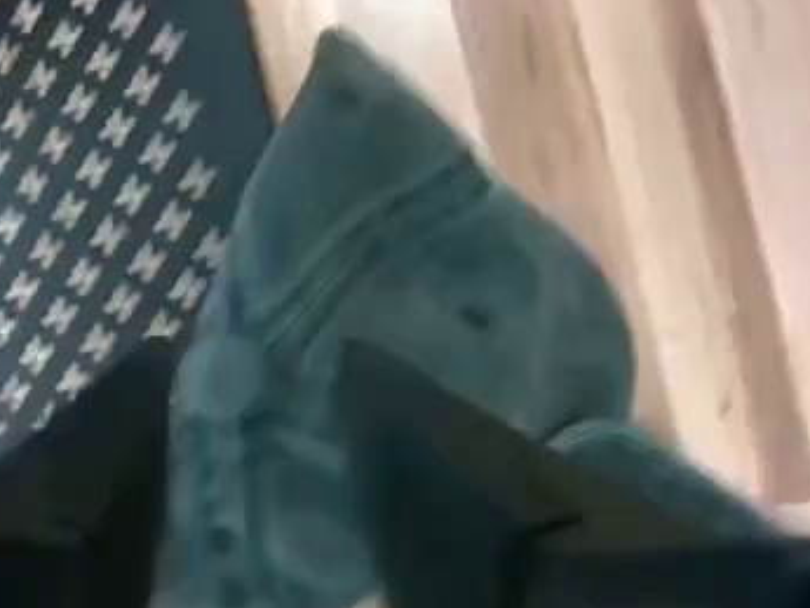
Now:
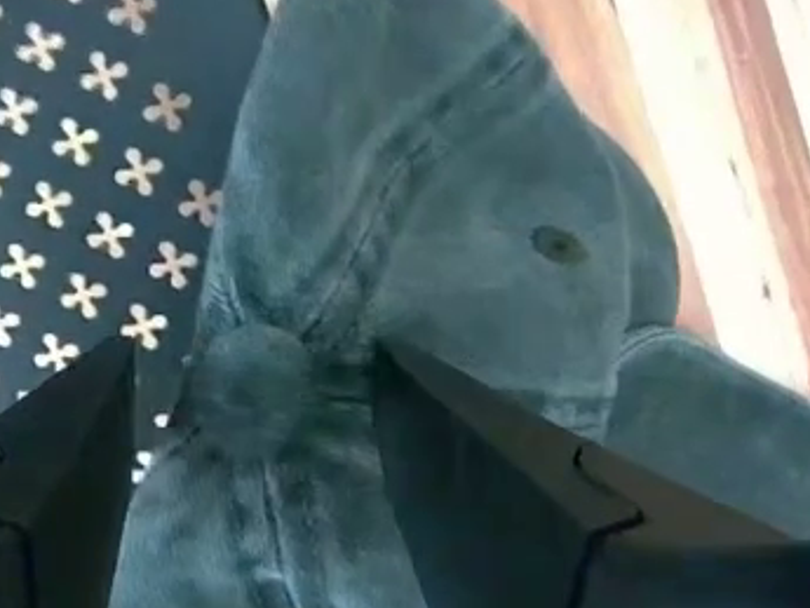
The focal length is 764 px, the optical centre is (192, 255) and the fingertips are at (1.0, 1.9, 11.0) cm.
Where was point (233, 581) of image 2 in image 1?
[195, 515]
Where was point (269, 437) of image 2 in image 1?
[232, 413]
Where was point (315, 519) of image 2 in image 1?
[261, 483]
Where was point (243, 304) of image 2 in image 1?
[228, 319]
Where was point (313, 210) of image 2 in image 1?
[284, 259]
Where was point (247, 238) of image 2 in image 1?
[238, 278]
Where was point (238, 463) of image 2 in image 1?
[213, 430]
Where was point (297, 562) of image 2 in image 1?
[245, 512]
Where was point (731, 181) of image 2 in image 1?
[697, 308]
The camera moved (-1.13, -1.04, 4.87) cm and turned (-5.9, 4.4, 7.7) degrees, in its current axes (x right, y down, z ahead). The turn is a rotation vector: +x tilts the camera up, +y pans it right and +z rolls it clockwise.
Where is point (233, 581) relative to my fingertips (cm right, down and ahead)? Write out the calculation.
In image 1: (195, 515)
Lens distortion: small
Without the rotation = (195, 515) rotated by (5.9, -4.4, -7.7) degrees = (166, 432)
Parallax in y = 432 − 581 = -149 px
Pixels from centre = 432 − 255 = 177 px
Depth = (focal length × move down − pixels from centre × move ahead) / parallax = (764 × (-1.04) − 177 × 4.87) / (-149) = (-794.56 − 861.99) / (-149) = -1656.55 / (-149) = 11.1 cm
Right of the camera = (x − centre x) × depth / focal length = (233 − 192) × 11.1 / 764 = 0.6 cm
Down from the camera = (y − centre y) × depth / focal length = (581 − 255) × 11.1 / 764 = 4.7 cm
Offset = (right, down, depth) − fingertips = (0.6, 4.7, 11.1) − (1.0, 1.9, 11.0) = (-0.4, 2.8, 0.1) cm
Between the fingers? no
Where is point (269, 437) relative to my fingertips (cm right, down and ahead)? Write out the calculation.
In image 1: (232, 413)
Lens distortion: small
Without the rotation = (232, 413) rotated by (5.9, -4.4, -7.7) degrees = (188, 330)
Parallax in y = 330 − 437 = -107 px
Pixels from centre = 330 − 255 = 75 px
Depth = (focal length × move down − pixels from centre × move ahead) / parallax = (764 × (-1.04) − 75 × 4.87) / (-107) = (-794.56 − 365.25) / (-107) = -1159.81 / (-107) = 10.8 cm
Right of the camera = (x − centre x) × depth / focal length = (269 − 192) × 10.8 / 764 = 1.1 cm
Down from the camera = (y − centre y) × depth / focal length = (437 − 255) × 10.8 / 764 = 2.6 cm
Offset = (right, down, depth) − fingertips = (1.1, 2.6, 10.8) − (1.0, 1.9, 11.0) = (0.1, 0.7, -0.2) cm
Between the fingers? yes
